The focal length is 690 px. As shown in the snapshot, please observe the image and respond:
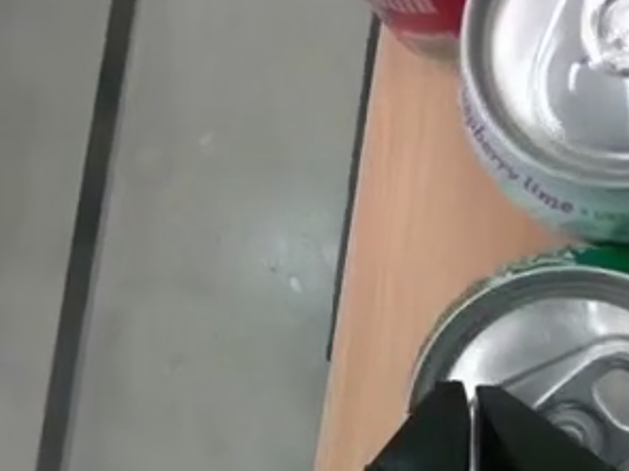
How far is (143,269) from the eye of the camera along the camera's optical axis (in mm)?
1532

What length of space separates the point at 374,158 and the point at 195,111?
1.313 m

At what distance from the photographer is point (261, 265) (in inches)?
55.24

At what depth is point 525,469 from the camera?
0.071m

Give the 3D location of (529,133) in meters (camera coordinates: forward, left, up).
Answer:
(0.109, -0.035, 0.016)

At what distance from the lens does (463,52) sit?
115 millimetres

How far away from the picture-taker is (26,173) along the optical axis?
1716 mm

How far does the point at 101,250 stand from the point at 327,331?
57.6 cm

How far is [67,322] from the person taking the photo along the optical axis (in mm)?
1609

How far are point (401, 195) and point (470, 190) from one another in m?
0.025

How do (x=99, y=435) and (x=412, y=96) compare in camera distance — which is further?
(x=99, y=435)

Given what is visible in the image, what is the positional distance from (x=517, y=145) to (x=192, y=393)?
140.0 cm

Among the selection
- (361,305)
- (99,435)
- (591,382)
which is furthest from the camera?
(99,435)

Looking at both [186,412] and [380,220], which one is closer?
[380,220]

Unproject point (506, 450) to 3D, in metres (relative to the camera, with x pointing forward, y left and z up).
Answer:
(0.076, -0.022, -0.025)

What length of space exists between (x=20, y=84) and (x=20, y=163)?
0.189 meters

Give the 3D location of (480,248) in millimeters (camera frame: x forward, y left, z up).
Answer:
(233, -57, -4)

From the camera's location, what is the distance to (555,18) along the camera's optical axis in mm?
110

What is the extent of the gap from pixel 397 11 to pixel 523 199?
0.104m

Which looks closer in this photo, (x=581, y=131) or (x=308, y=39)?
(x=581, y=131)

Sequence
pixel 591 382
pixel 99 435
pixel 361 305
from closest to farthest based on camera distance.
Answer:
pixel 591 382
pixel 361 305
pixel 99 435

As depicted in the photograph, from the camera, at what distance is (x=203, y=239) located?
1473 millimetres

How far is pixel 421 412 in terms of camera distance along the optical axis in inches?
3.54
